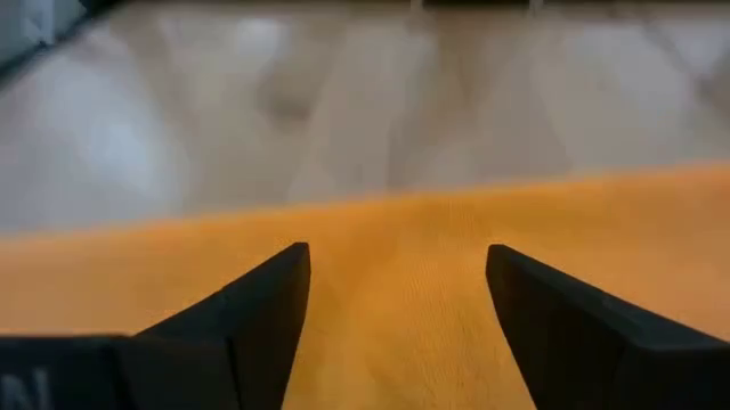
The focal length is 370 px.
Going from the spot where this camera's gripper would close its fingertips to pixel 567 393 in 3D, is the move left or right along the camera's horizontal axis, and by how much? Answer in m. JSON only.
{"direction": "right", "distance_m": 0.029}

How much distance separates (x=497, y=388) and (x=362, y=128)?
0.14 metres

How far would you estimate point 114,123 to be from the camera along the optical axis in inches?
8.49

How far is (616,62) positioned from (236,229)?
26.9 cm

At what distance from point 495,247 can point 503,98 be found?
0.478 feet

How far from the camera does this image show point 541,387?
7.9 cm

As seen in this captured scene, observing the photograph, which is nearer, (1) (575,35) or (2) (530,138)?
(2) (530,138)

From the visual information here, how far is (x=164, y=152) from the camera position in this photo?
7.72 inches

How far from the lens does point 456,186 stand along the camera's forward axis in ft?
0.57

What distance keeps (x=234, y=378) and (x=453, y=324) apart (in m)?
0.08

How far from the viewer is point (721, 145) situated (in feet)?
0.62

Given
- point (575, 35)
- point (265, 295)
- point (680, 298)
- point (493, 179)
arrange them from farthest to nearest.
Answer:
point (575, 35) > point (493, 179) > point (680, 298) > point (265, 295)

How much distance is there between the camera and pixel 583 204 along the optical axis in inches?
6.06

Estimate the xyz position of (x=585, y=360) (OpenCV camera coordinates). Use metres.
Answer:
(0.040, 0.028, 0.066)

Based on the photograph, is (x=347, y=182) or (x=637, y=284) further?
(x=347, y=182)

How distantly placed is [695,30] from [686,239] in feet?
0.79

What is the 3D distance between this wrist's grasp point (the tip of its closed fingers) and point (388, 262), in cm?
3.3

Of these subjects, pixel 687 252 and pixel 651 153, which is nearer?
pixel 687 252

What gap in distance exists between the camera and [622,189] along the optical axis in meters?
0.16

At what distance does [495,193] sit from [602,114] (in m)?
0.10

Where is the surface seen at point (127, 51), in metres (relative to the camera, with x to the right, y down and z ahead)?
(-0.184, -0.120, 0.282)

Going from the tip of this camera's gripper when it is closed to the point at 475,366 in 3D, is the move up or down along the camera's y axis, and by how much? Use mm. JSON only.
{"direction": "down", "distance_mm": 30}

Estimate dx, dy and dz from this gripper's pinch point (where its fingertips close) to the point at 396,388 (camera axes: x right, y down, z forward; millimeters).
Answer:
(-1, 36, 0)

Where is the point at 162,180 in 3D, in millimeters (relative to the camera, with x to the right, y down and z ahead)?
(-100, -13, 181)

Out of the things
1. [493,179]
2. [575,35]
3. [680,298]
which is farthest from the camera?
[575,35]

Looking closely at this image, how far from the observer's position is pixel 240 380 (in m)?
0.06

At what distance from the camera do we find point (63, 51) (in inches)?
11.31
